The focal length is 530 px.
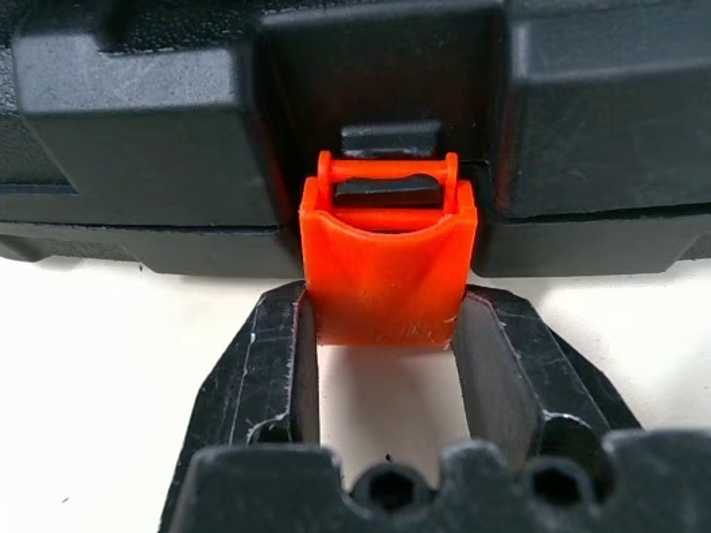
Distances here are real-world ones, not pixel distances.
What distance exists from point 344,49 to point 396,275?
3.8 centimetres

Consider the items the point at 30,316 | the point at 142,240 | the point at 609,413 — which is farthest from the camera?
the point at 30,316

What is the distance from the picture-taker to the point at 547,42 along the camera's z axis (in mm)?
66

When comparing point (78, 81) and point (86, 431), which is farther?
point (86, 431)

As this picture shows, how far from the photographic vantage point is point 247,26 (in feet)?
0.238

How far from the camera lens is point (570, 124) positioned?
0.071 metres

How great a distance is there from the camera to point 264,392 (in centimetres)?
6.6

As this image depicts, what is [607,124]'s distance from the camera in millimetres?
71

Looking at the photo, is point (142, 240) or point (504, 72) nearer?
point (504, 72)

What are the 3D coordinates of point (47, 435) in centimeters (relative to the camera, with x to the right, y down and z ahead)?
(-6.8, 3.8, 11.4)

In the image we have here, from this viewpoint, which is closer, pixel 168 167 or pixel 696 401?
pixel 168 167

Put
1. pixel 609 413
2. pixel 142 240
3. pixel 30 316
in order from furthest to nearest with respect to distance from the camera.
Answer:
pixel 30 316, pixel 142 240, pixel 609 413

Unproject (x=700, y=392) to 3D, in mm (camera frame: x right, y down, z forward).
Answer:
(68, 25, 104)

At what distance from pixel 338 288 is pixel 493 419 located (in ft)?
0.116

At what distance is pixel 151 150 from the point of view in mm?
79

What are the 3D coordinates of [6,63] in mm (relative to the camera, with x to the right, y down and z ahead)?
(-51, -30, 77)

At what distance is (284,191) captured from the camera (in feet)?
0.278

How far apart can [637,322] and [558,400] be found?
0.185ft

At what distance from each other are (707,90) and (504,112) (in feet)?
0.079

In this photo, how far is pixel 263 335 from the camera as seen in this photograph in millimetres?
83

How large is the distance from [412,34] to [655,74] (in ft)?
0.100

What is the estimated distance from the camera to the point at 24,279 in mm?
137

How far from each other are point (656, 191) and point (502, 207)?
0.023m
